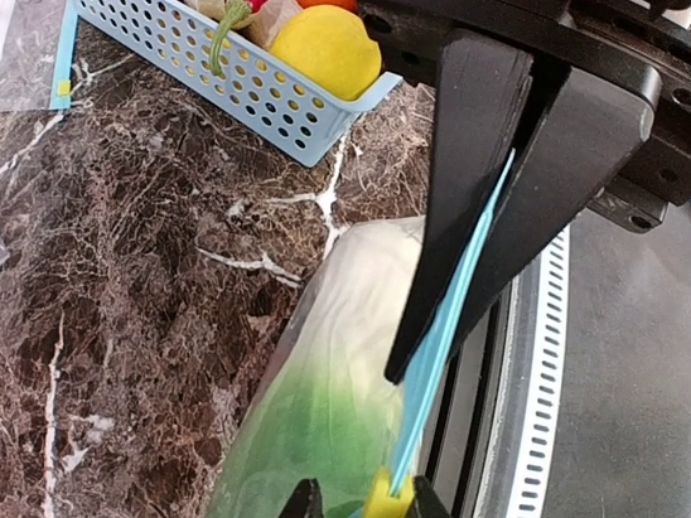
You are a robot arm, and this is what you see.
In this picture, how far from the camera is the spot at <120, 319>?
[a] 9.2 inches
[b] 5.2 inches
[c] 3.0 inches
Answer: a
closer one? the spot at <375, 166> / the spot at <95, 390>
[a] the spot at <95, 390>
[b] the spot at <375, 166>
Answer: a
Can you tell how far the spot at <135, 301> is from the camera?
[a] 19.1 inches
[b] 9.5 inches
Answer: b
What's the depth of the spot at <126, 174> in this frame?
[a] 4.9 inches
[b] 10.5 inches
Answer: b
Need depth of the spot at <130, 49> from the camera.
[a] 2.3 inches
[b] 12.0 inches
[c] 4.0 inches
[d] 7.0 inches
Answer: b
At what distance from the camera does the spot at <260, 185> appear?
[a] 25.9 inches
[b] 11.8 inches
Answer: b
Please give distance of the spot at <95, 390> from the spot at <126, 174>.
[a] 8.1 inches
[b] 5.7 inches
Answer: b
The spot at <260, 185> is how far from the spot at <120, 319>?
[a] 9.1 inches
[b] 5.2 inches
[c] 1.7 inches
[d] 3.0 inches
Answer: b
